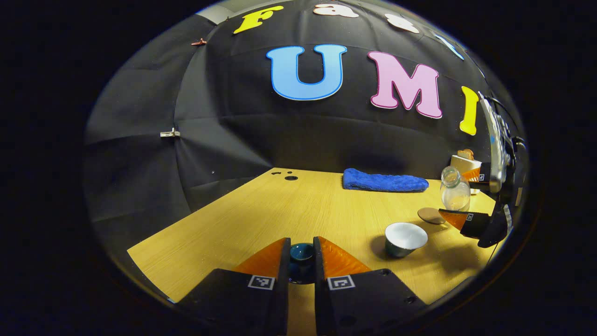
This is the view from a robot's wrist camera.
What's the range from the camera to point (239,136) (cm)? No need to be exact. Estimated at 66 cm.
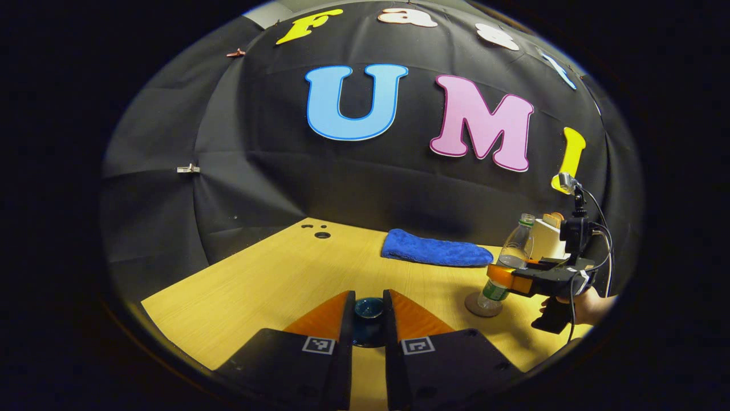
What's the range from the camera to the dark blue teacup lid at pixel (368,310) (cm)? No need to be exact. Estimated at 11 cm.
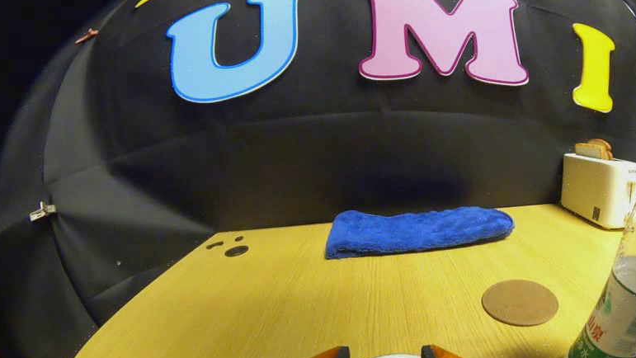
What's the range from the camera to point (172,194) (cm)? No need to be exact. Estimated at 61 cm.
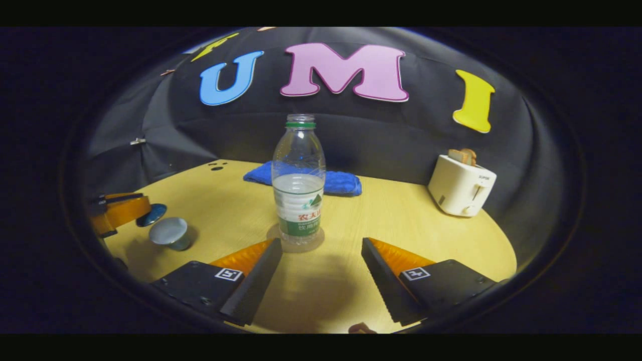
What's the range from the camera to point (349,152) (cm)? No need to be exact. Estimated at 49 cm.
